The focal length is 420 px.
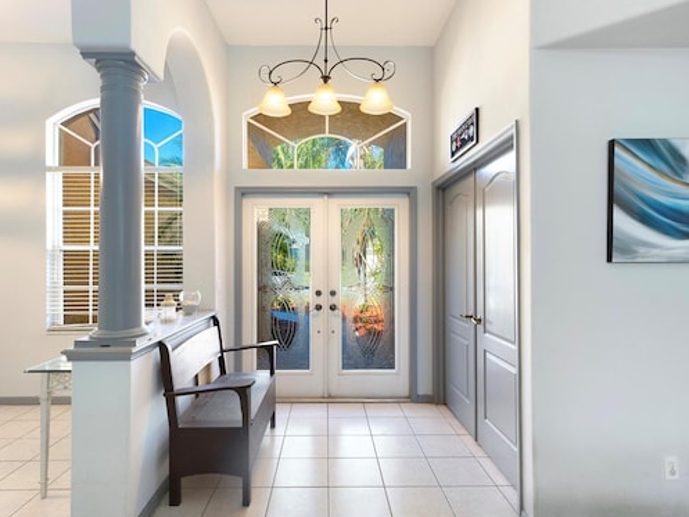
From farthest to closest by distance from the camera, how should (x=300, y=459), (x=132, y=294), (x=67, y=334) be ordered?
(x=67, y=334), (x=300, y=459), (x=132, y=294)

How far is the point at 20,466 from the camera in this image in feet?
9.29

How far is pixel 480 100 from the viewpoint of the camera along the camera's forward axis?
2.99 metres

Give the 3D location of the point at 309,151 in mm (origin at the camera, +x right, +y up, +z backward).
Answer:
(-363, 1094, -4353)

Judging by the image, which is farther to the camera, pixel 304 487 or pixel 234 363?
pixel 234 363

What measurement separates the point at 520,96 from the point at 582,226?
77cm

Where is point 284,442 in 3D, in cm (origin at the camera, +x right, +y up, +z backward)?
(-47, -144, -326)

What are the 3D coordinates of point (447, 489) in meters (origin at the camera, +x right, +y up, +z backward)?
(0.63, -1.43, -2.62)

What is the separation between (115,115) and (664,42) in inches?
112

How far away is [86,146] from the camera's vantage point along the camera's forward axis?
4.35m

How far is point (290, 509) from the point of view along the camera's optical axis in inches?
93.8

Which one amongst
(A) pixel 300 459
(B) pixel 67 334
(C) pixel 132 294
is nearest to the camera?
(C) pixel 132 294

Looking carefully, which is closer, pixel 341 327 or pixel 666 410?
pixel 666 410

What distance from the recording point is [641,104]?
2.27m

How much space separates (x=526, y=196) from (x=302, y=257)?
2488 millimetres

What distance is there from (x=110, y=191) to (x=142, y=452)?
4.59 feet

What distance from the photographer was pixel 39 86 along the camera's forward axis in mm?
4104

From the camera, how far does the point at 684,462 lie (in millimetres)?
2251

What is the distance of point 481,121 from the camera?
2969mm

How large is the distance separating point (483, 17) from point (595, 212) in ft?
5.23

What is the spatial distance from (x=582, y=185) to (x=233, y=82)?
3334 mm

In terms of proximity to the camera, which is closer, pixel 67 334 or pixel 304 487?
pixel 304 487

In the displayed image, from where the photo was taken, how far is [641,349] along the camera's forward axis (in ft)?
7.37
